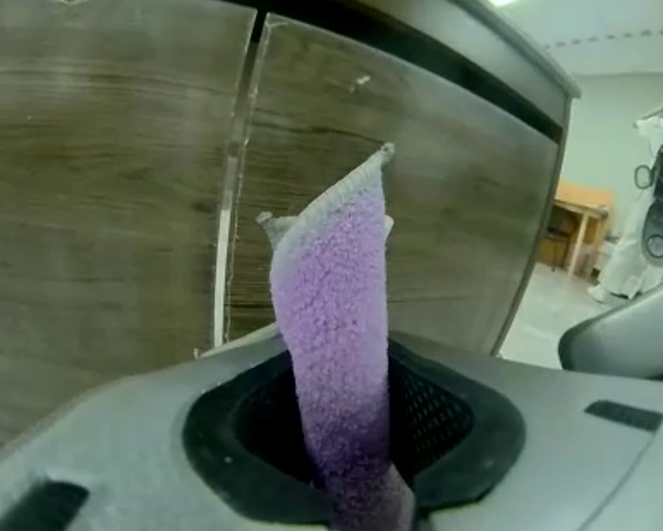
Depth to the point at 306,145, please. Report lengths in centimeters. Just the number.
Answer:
15.9
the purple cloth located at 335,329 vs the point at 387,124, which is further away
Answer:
point at 387,124
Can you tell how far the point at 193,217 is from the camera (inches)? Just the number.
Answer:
6.1
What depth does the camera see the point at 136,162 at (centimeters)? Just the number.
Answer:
12.8
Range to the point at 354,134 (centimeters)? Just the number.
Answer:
16.6
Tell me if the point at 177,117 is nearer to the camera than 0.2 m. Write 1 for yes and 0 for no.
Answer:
1
